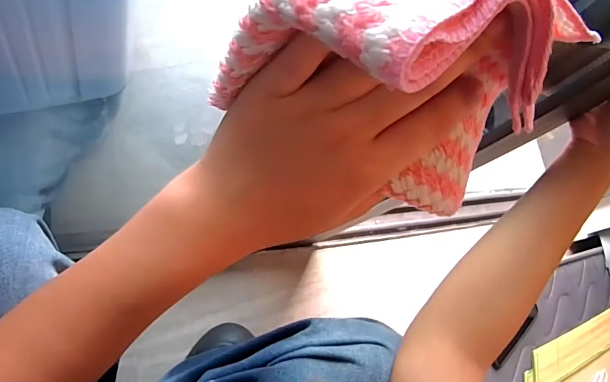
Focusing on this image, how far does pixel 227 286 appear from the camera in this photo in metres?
0.720

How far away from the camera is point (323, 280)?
791 mm

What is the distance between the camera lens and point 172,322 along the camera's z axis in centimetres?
67.7

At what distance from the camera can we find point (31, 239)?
10.30 inches

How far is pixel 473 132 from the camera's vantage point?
203 millimetres

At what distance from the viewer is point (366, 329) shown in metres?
0.370

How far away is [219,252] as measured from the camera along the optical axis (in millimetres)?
198

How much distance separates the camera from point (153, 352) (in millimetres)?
647

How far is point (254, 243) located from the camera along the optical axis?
0.202m
